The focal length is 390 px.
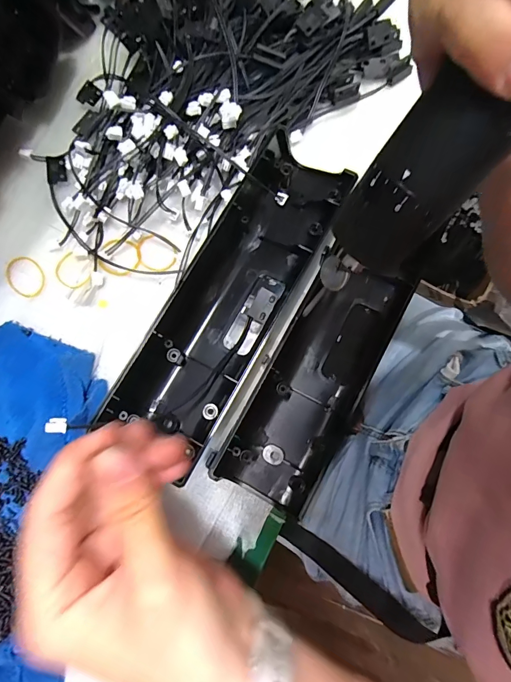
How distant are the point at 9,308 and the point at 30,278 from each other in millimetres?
26

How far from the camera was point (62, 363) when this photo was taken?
26.6 centimetres

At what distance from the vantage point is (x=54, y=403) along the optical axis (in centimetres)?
26.2

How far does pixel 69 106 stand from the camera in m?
0.31

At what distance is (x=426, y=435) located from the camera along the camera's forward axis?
1.240ft

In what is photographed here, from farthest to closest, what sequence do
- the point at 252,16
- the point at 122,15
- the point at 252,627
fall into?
1. the point at 122,15
2. the point at 252,16
3. the point at 252,627

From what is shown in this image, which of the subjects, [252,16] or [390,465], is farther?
[390,465]

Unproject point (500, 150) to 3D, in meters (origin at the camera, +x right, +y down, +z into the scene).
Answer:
(0.073, -0.057, 0.118)

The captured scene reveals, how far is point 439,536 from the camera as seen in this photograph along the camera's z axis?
27.2 centimetres

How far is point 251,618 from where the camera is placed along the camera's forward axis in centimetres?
17.5

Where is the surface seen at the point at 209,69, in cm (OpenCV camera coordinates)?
(-3.4, -19.7, 28.4)

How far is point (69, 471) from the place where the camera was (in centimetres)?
14.4

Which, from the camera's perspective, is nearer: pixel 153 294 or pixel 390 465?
pixel 153 294

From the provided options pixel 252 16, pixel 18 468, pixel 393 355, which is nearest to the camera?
pixel 18 468

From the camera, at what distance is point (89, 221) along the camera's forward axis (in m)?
0.29

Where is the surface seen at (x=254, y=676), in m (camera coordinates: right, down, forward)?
(0.000, 0.137, 0.154)

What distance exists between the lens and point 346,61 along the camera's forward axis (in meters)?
0.32

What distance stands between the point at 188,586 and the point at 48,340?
0.656 ft

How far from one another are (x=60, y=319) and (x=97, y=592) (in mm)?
192

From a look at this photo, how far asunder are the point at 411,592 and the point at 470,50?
42.1 cm

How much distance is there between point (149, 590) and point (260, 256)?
220 mm

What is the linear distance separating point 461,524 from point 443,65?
259 mm

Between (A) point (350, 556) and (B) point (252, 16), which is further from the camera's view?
(A) point (350, 556)
